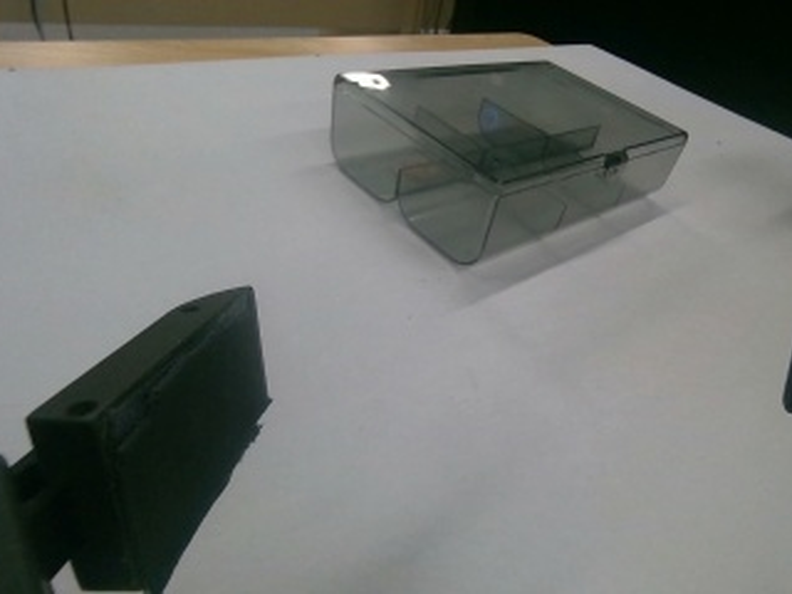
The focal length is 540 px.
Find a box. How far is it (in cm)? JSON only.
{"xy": [516, 176], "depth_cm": 23.3}
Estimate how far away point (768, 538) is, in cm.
18.1
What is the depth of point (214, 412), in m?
0.075
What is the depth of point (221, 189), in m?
0.265
